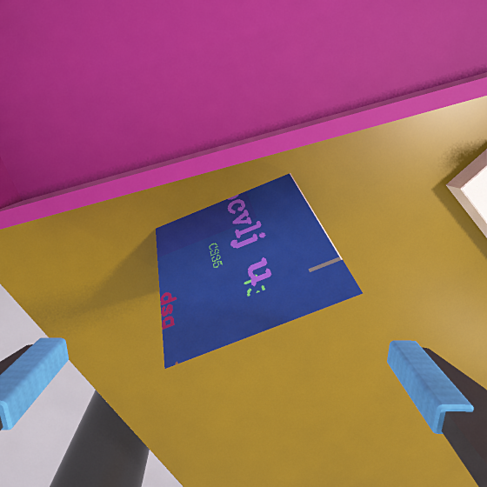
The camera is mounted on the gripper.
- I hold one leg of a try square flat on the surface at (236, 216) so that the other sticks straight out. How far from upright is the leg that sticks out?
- 63 deg
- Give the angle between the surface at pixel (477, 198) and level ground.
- 0 deg
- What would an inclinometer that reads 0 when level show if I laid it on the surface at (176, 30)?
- 0 deg
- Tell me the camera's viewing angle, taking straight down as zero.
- 20 deg
